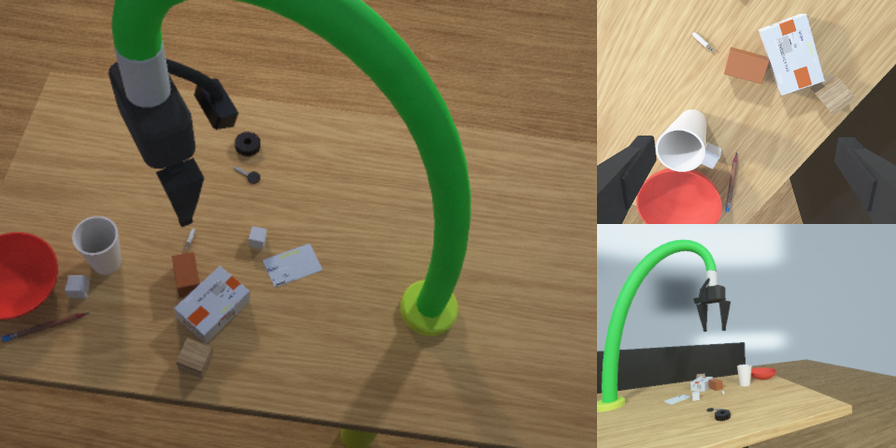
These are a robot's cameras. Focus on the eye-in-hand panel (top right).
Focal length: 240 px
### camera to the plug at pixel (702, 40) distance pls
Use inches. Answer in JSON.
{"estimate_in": 13.7}

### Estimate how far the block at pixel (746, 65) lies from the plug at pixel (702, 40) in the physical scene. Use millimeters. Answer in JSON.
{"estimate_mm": 80}

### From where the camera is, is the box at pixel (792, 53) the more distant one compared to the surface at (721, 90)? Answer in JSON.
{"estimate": false}

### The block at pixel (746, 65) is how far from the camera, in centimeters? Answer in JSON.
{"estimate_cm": 33.5}

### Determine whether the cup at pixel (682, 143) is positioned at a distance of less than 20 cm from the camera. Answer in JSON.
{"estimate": false}

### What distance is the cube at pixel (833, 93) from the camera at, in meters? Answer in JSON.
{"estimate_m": 0.353}

